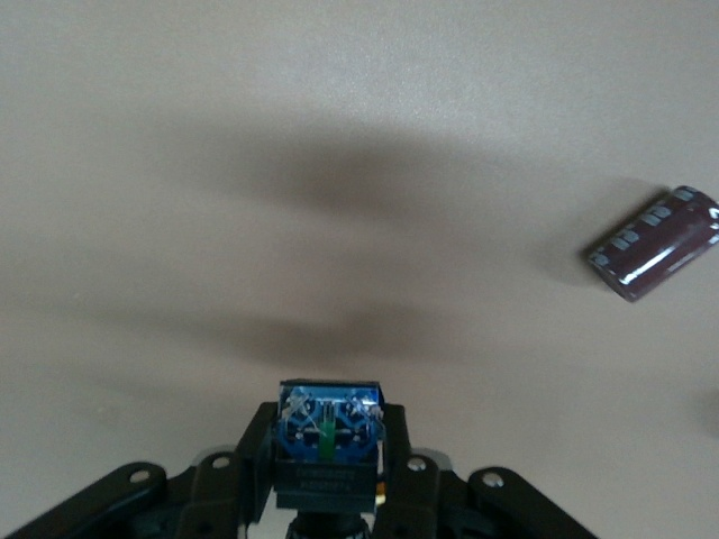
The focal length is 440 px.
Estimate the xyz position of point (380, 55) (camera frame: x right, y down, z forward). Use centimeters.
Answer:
(0.8, -9.8, 19.6)

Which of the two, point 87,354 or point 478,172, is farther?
point 87,354

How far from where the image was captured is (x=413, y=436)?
257mm

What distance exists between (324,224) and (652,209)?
0.508ft

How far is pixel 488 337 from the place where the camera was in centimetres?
23.5

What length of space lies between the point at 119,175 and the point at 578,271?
0.238 meters

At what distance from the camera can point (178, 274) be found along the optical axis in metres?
0.233

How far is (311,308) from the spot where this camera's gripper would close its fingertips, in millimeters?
83

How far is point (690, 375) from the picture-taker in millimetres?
236

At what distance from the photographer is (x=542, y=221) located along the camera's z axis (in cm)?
21.5

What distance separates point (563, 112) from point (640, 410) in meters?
0.172

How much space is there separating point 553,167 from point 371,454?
0.508 ft

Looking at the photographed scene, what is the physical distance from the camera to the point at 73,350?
0.823ft

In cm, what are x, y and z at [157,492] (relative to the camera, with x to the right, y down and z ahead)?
(-5.0, 5.4, 10.6)

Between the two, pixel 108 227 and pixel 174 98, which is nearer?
pixel 174 98

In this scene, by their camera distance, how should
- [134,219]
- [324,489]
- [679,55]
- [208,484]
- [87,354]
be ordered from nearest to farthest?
[208,484], [324,489], [679,55], [134,219], [87,354]

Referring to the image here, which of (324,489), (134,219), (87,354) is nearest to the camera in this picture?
(324,489)

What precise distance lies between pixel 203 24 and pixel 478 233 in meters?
0.161

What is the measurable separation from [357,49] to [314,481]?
0.583ft

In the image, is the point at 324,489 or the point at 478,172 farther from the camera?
the point at 478,172

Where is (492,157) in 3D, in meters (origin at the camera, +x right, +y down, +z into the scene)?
(0.062, -0.054, 0.207)

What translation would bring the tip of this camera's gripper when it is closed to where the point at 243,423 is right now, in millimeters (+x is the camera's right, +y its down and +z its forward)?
(-61, 32, 96)

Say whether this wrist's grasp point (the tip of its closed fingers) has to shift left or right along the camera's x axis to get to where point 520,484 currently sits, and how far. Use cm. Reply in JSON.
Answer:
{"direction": "right", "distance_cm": 5.0}

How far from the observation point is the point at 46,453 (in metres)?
0.275

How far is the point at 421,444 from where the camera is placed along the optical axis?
0.258m

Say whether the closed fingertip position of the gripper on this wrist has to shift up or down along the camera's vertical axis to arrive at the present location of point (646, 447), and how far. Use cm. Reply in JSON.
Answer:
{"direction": "down", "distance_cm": 4.3}

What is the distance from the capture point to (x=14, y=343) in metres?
0.251
